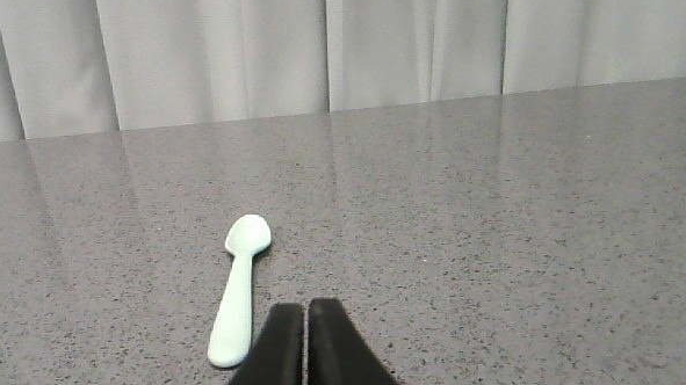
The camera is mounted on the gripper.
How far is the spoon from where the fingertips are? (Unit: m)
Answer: 0.288
